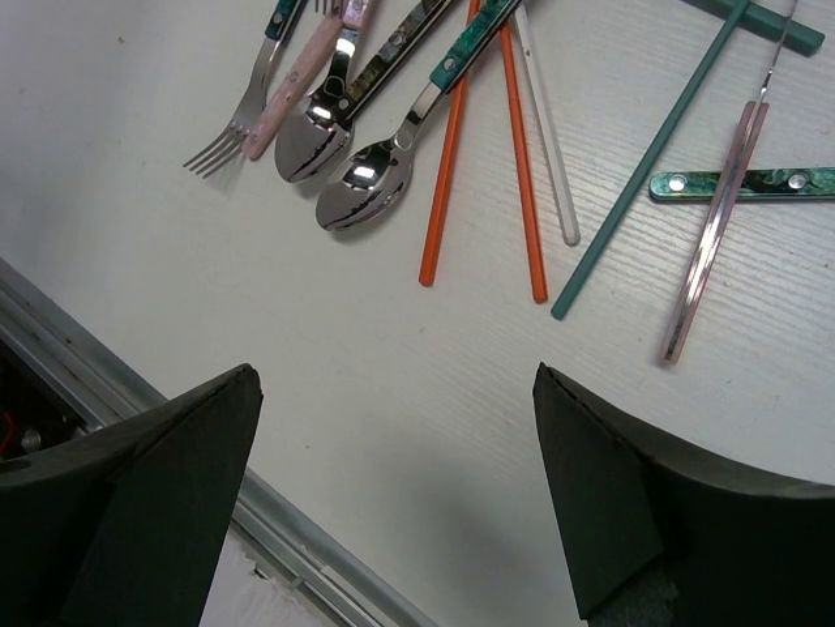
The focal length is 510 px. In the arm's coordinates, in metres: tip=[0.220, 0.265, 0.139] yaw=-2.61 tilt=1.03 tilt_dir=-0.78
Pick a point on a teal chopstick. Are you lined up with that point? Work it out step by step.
Teal chopstick: pixel (624, 201)
Going straight down, the gripper lands at: (501, 374)
Offset right in the image: about 0.062 m
Offset up in the image: about 0.083 m
Image right, in the arm's axes = (cos(yaw), sin(yaw)) = (cos(-2.61), sin(-2.61)) = (-0.862, -0.507)
Image up, in the arm's axes = (-sin(yaw), cos(yaw)) = (0.507, -0.862)
Move = offset right * image right + offset up * image up = 0.062 * (-0.862, -0.507) + 0.083 * (0.507, -0.862) = (-0.011, -0.103) m
Goal = tip + move = (0.220, 0.265) + (-0.011, -0.103) = (0.209, 0.162) m
Length of the move = sqrt((-0.011)^2 + (-0.103)^2) = 0.104 m
Lined up (within 0.02 m)? 0.104 >= 0.02, so no
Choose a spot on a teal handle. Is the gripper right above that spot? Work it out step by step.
Teal handle: pixel (485, 29)
Going straight down, the gripper lands at: (501, 374)
Offset right in the image: about 0.000 m
Offset up in the image: about 0.173 m
Image right, in the arm's axes = (cos(yaw), sin(yaw)) = (cos(-2.61), sin(-2.61)) = (-0.862, -0.507)
Image up, in the arm's axes = (-sin(yaw), cos(yaw)) = (0.507, -0.862)
Move = offset right * image right + offset up * image up = 0.000 * (-0.862, -0.507) + 0.173 * (0.507, -0.862) = (0.088, -0.149) m
Goal = tip + move = (0.220, 0.265) + (0.088, -0.149) = (0.308, 0.116) m
Length of the move = sqrt(0.088^2 + (-0.149)^2) = 0.173 m
Lined up (within 0.02 m)? 0.173 >= 0.02, so no
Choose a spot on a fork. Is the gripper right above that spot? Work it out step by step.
Fork: pixel (225, 149)
Going straight down, the gripper lands at: (501, 374)
Offset right in the image: about -0.185 m
Offset up in the image: about 0.147 m
Image right, in the arm's axes = (cos(yaw), sin(yaw)) = (cos(-2.61), sin(-2.61)) = (-0.862, -0.507)
Image up, in the arm's axes = (-sin(yaw), cos(yaw)) = (0.507, -0.862)
Move = offset right * image right + offset up * image up = -0.185 * (-0.862, -0.507) + 0.147 * (0.507, -0.862) = (0.234, -0.033) m
Goal = tip + move = (0.220, 0.265) + (0.234, -0.033) = (0.454, 0.232) m
Length of the move = sqrt(0.234^2 + (-0.033)^2) = 0.236 m
Lined up (within 0.02 m)? 0.236 >= 0.02, so no
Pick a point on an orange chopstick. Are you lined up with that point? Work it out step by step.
Orange chopstick: pixel (459, 98)
Going straight down, the gripper lands at: (501, 374)
Offset right in the image: about -0.017 m
Offset up in the image: about 0.146 m
Image right, in the arm's axes = (cos(yaw), sin(yaw)) = (cos(-2.61), sin(-2.61)) = (-0.862, -0.507)
Image up, in the arm's axes = (-sin(yaw), cos(yaw)) = (0.507, -0.862)
Move = offset right * image right + offset up * image up = -0.017 * (-0.862, -0.507) + 0.146 * (0.507, -0.862) = (0.089, -0.117) m
Goal = tip + move = (0.220, 0.265) + (0.089, -0.117) = (0.309, 0.148) m
Length of the move = sqrt(0.089^2 + (-0.117)^2) = 0.147 m
Lined up (within 0.02 m)? 0.147 >= 0.02, so no
